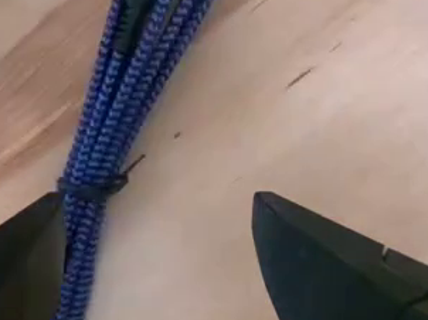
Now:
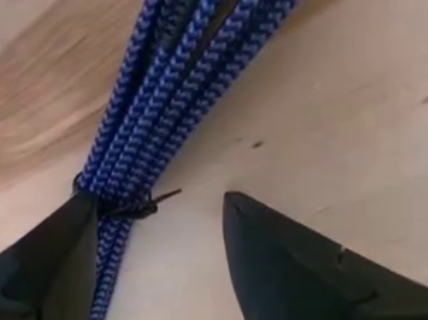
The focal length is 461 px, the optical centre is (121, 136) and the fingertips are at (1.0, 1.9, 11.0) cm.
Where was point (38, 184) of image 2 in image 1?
[5, 194]
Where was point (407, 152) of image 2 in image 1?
[281, 125]
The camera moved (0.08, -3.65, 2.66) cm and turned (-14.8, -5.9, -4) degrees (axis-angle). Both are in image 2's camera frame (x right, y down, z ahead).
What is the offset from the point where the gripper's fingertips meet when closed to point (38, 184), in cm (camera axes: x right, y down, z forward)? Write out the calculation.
Same point in image 1: (5, 194)
Lens distortion: small
With the camera's turn undone = (5, 194) rotated by (14.8, 5.9, 4) degrees = (55, 68)
Shift in y = 68 - 184 = -116 px
Pixels from centre = 68 - 136 = -68 px
Depth = (focal length * move down - pixels from centre * move ahead) / shift = (461 * (-3.65) - (-68) * 2.66) / (-116) = (-1682.65 - (-180.88)) / (-116) = -1501.77 / (-116) = 12.9 cm
Right of the camera = (x - centre x) * depth / focal length = (38 - 121) * 12.9 / 461 = -2.3 cm
Down from the camera = (y - centre y) * depth / focal length = (184 - 136) * 12.9 / 461 = 1.3 cm
From the fingertips = (right, down, depth) - fingertips = (-2.3, 1.3, 12.9) - (1.0, 1.9, 11.0) = (-3.3, -0.6, 1.9) cm
Between the fingers? no
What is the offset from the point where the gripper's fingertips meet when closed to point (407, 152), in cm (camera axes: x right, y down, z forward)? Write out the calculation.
Same point in image 1: (281, 125)
Lens distortion: small
With the camera's turn undone = (281, 125) rotated by (14.8, 5.9, 4) degrees = (349, 13)
Shift in y = 13 - 152 = -139 px
Pixels from centre = 13 - 136 = -123 px
Depth = (focal length * move down - pixels from centre * move ahead) / shift = (461 * (-3.65) - (-123) * 2.66) / (-139) = (-1682.65 - (-327.18)) / (-139) = -1355.47 / (-139) = 9.8 cm
Right of the camera = (x - centre x) * depth / focal length = (407 - 121) * 9.8 / 461 = 6.1 cm
Down from the camera = (y - centre y) * depth / focal length = (152 - 136) * 9.8 / 461 = 0.3 cm
From the fingertips = (right, down, depth) - fingertips = (6.1, 0.3, 9.8) - (1.0, 1.9, 11.0) = (5.1, -1.6, -1.2) cm
Between the fingers? no
